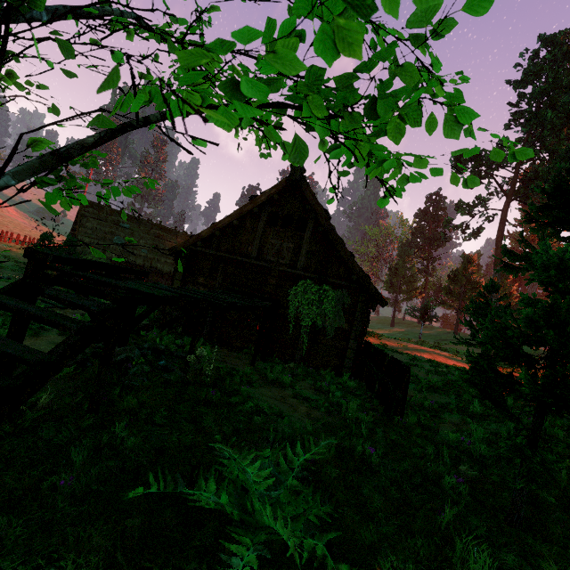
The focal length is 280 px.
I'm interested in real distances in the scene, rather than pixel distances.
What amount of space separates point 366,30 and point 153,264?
29.5 m

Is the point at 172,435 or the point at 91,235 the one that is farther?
the point at 91,235

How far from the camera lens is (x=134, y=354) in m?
5.34

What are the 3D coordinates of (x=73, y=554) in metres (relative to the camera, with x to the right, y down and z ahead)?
(-1.43, 1.82, 1.92)

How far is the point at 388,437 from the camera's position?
4.77m

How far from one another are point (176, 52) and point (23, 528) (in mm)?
3207

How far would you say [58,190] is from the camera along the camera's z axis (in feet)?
7.09

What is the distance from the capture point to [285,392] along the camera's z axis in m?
6.66

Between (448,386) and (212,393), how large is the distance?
10.1 m

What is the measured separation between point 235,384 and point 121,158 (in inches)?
3412

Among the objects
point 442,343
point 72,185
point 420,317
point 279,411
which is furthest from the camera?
point 420,317

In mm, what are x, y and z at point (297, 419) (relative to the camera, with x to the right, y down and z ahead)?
(202, 2267, 4789)

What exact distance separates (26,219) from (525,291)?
355 feet

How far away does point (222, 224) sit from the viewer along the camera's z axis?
39.7 ft

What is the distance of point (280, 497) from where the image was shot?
7.97 feet

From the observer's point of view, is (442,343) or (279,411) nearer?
(279,411)

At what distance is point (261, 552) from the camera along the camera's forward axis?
1952 millimetres

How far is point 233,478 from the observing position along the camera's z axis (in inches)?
100

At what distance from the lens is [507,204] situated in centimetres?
3247

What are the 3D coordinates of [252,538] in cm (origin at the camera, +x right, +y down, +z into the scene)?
(-24, 190, 214)

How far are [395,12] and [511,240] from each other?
79.1m

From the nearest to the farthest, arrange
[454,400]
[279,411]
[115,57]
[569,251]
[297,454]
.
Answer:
1. [115,57]
2. [297,454]
3. [569,251]
4. [279,411]
5. [454,400]

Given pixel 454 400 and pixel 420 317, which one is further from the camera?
pixel 420 317
